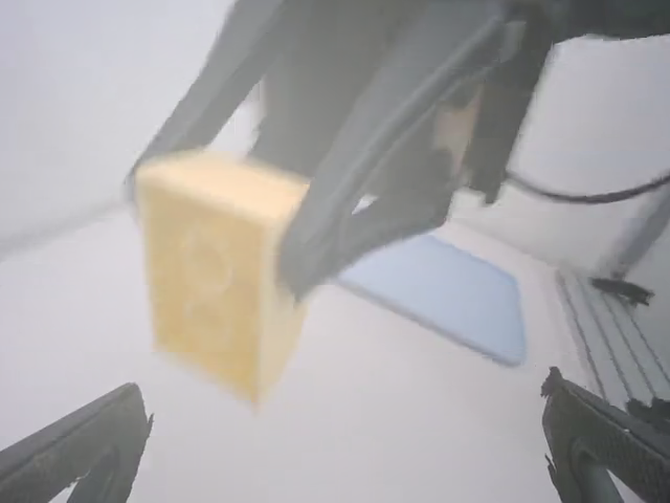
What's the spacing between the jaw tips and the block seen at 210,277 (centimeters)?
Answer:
4.4 centimetres
